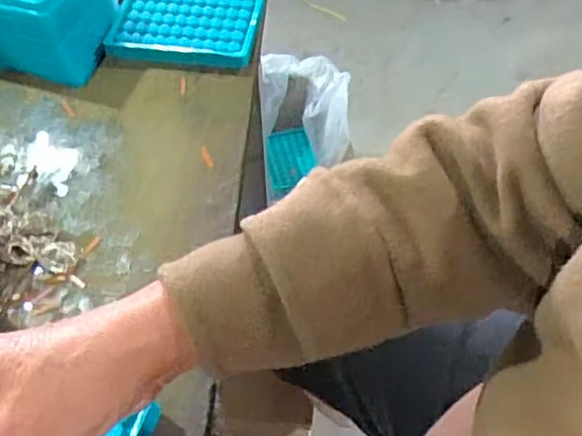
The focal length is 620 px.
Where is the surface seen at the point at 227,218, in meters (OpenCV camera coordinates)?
(-0.046, 0.001, 0.458)

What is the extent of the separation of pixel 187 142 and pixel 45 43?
14.5 cm

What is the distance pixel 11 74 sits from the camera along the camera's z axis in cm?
54.3

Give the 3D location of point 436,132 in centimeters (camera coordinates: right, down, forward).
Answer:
(7.3, -4.3, 31.5)

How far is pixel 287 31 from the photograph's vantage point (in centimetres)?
160.4

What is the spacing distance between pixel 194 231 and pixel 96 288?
79 mm

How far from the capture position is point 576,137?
0.866 ft

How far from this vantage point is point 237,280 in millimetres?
275

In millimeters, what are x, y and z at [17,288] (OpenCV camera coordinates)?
(-189, 49, 426)

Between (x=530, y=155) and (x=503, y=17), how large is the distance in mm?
1620

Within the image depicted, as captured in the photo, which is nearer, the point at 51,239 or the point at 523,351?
the point at 523,351

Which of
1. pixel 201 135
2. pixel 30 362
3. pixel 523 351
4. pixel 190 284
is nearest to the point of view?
pixel 30 362

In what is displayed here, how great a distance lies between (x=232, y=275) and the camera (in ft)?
0.900

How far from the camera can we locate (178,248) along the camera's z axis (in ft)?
1.468

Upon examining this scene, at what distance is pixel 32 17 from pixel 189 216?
0.677 ft

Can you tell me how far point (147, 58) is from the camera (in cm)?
55.1

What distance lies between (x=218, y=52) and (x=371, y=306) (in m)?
0.323

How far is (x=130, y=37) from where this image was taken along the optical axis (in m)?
0.554

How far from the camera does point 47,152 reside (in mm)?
485

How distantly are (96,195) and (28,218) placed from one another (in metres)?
0.054

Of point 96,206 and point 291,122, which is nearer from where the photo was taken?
point 96,206

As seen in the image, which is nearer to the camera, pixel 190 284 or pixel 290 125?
pixel 190 284

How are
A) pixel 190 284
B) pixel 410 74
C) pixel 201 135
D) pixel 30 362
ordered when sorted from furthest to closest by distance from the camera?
1. pixel 410 74
2. pixel 201 135
3. pixel 190 284
4. pixel 30 362
